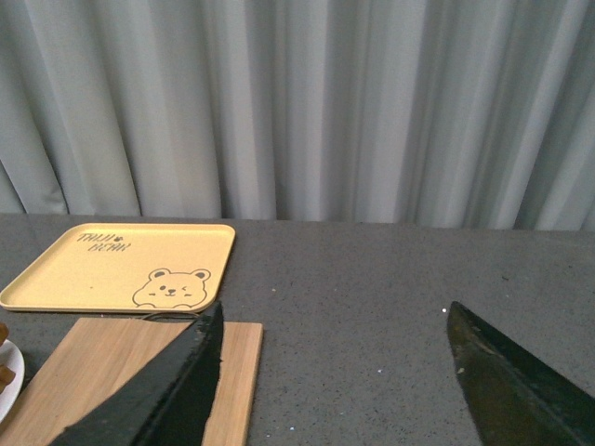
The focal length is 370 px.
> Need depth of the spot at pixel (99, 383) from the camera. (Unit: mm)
About 392 millimeters from the camera.
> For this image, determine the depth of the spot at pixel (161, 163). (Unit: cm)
The spot at pixel (161, 163) sits about 68.7 centimeters away.
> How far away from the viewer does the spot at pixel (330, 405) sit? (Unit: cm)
I'd estimate 38.3 centimeters.
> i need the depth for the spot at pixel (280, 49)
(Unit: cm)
I'd estimate 61.8 centimeters.
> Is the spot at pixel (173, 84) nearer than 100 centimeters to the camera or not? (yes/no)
yes
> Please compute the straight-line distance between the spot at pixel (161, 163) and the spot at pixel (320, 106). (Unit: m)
The distance is about 0.310 meters.
